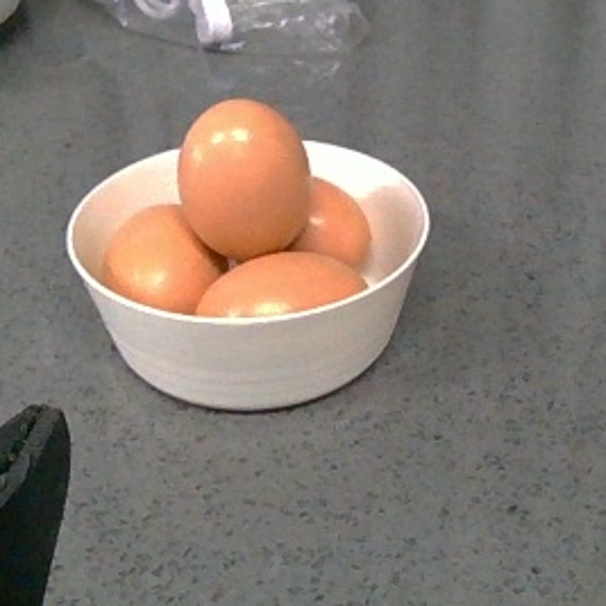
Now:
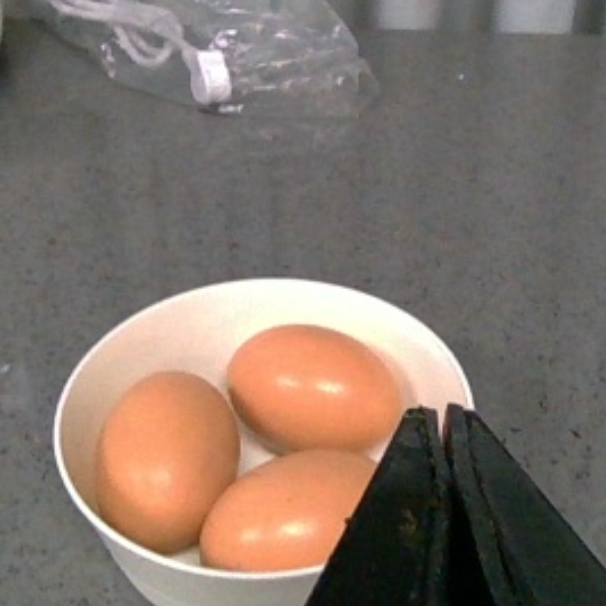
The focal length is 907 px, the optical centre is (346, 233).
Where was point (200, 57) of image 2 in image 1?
[204, 1]
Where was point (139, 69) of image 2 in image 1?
[149, 19]
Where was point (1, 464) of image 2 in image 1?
[20, 298]
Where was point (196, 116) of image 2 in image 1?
[200, 55]
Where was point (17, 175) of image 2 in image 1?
[37, 99]
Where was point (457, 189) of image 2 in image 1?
[437, 106]
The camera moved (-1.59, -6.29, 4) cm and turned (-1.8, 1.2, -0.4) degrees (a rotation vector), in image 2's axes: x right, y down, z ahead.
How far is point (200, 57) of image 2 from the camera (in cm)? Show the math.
Same point in image 1: (204, 1)
Lens distortion: small
Without the rotation = (204, 1) rotated by (1.8, -1.2, 0.4) degrees = (185, -32)
Parallax in y = -32 - 57 = -89 px
Pixels from centre = -32 - 233 = -265 px
Depth = (focal length · move down - pixels from centre · move ahead) / parallax = (907 · (-6.29) - (-265) · 4) / (-89) = (-5705.03 - (-1060)) / (-89) = -4645.03 / (-89) = 52.2 cm
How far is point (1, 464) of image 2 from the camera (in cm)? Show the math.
Same point in image 1: (20, 298)
Lens distortion: small
Without the rotation = (20, 298) rotated by (1.8, -1.2, 0.4) degrees = (-1, 267)
Parallax in y = 267 - 464 = -197 px
Pixels from centre = 267 - 233 = 34 px
Depth = (focal length · move down - pixels from centre · move ahead) / parallax = (907 · (-6.29) - 34 · 4) / (-197) = (-5705.03 - 136) / (-197) = -5841.03 / (-197) = 29.6 cm
